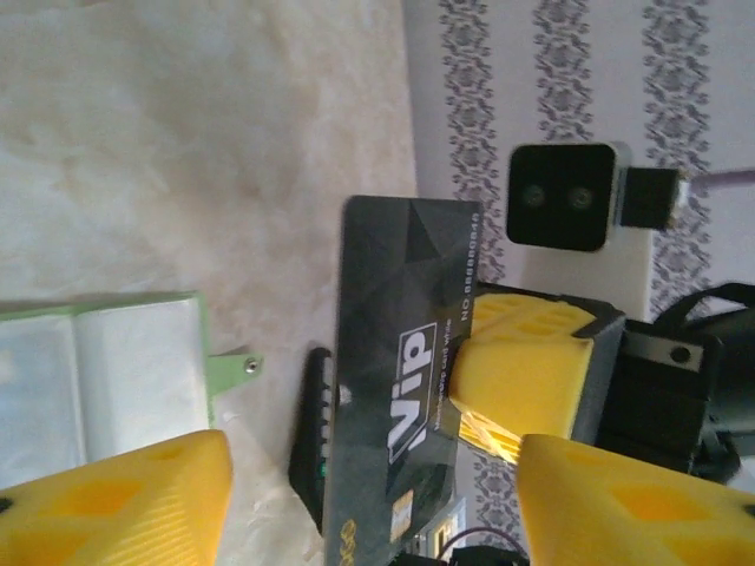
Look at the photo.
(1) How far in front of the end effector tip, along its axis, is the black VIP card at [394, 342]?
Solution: 0.011m
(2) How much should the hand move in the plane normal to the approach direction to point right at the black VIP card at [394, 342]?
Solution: 0.004m to the right, then 0.020m up
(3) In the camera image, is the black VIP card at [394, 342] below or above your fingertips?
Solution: above
